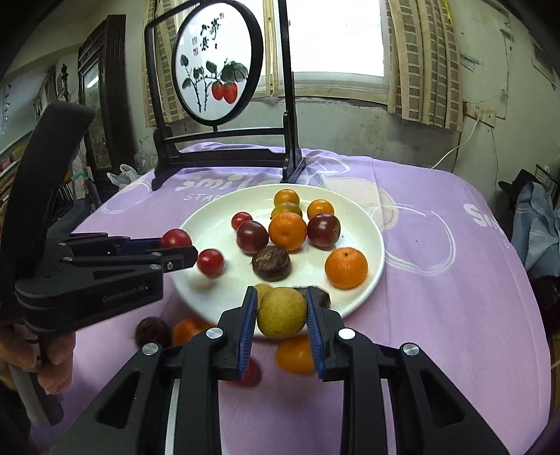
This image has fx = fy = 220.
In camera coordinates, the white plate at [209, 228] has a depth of 30.1 centimeters.
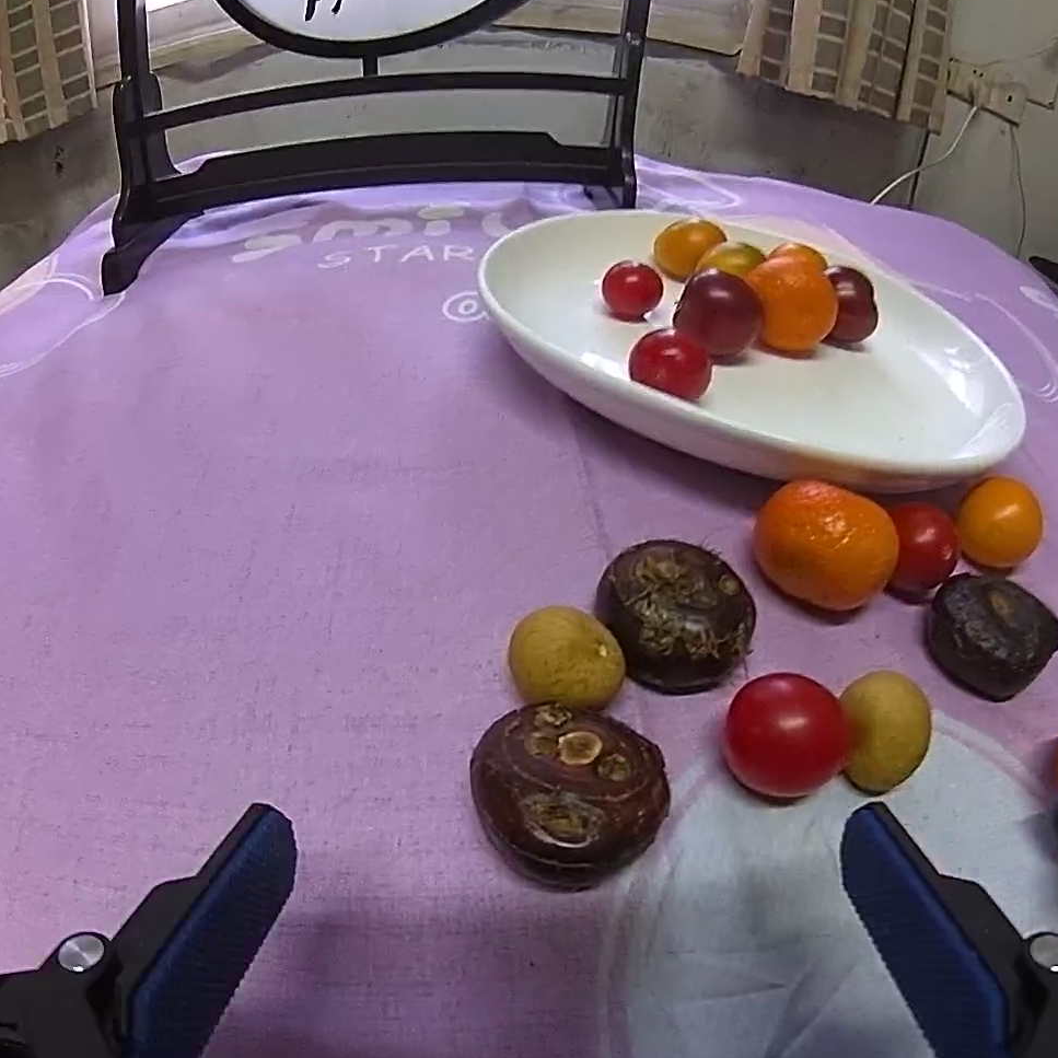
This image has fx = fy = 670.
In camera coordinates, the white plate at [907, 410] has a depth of 27.3 centimeters.
